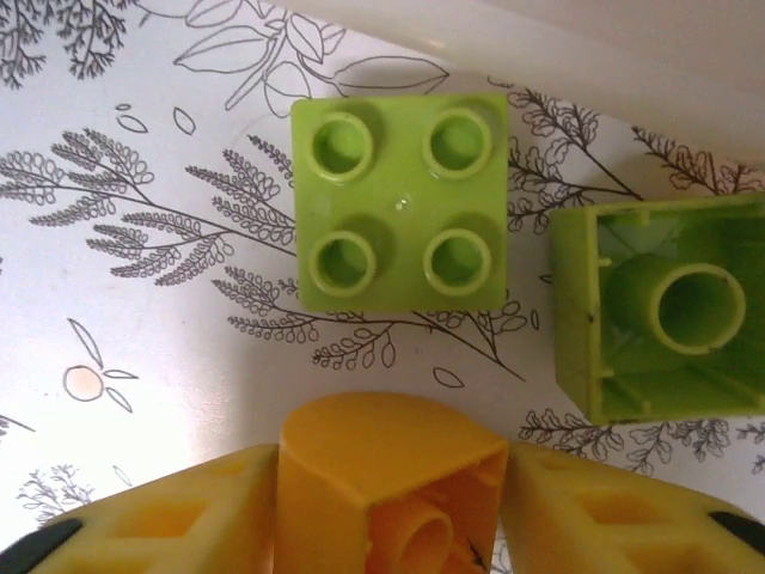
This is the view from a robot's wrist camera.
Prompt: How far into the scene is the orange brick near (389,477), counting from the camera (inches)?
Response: 2.5 in

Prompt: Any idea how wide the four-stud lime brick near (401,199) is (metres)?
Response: 0.031 m

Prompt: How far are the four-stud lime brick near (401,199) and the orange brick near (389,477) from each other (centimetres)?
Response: 3.9 cm

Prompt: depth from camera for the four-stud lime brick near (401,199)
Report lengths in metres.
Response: 0.067 m

